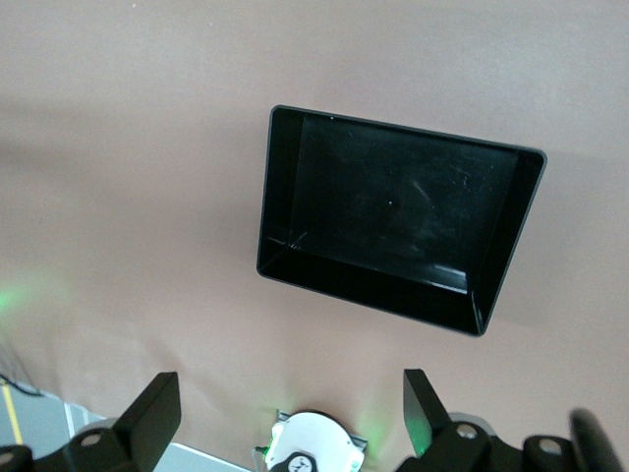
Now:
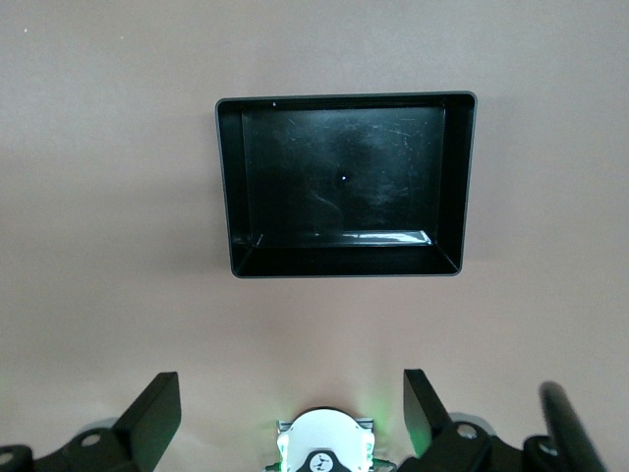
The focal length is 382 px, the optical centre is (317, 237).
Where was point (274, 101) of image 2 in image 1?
[332, 116]
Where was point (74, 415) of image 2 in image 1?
[113, 344]
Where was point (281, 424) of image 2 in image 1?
[281, 413]
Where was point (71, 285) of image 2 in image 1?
[129, 236]
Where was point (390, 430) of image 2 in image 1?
[382, 456]
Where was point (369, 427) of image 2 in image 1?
[361, 446]
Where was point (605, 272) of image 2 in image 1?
out of view
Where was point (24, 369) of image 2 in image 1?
[84, 293]
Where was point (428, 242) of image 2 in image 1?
[464, 291]
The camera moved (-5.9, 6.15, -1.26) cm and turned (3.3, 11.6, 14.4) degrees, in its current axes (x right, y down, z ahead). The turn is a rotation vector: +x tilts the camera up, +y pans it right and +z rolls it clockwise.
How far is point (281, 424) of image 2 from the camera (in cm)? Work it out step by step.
Same point in image 1: (281, 413)
Lens distortion: small
Corrected for the turn = (281, 413) rotated by (-3.3, -11.6, -14.4) degrees = (250, 460)
Disparity in y = 460 − 424 = 36 px
Pixels from centre = 460 − 237 = 223 px
Depth = (focal length × move down − pixels from centre × move ahead) ÷ disparity = (382 × 6.15 − 223 × (-1.26)) ÷ 36 = (2349.3 − (-280.98)) ÷ 36 = 2630.28 ÷ 36 = 73.1 cm
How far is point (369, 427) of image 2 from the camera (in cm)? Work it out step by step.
Same point in image 1: (361, 446)
Lens distortion: small
Corrected for the turn = (361, 446) rotated by (-3.3, -11.6, -14.4) degrees = (339, 463)
Disparity in y = 463 − 427 = 36 px
Pixels from centre = 463 − 237 = 226 px
Depth = (focal length × move down − pixels from centre × move ahead) ÷ disparity = (382 × 6.15 − 226 × (-1.26)) ÷ 36 = (2349.3 − (-284.76)) ÷ 36 = 2634.06 ÷ 36 = 73.2 cm
